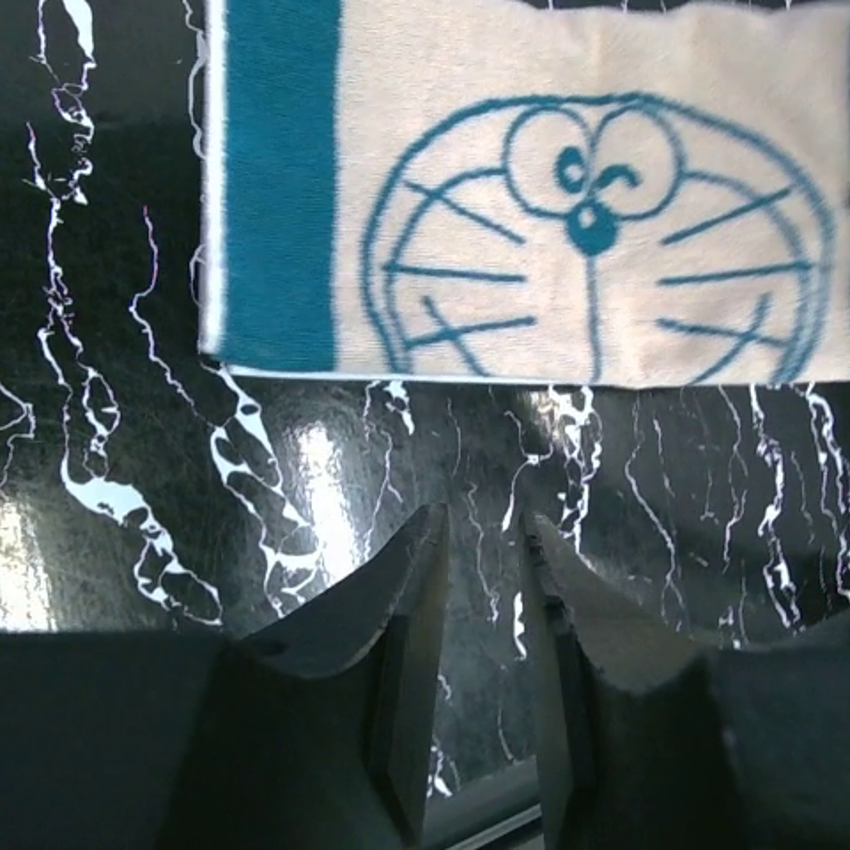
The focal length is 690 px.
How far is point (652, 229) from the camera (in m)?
0.33
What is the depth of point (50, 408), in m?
0.26
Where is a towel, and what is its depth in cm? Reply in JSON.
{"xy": [463, 190], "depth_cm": 30.9}
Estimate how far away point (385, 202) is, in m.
0.30
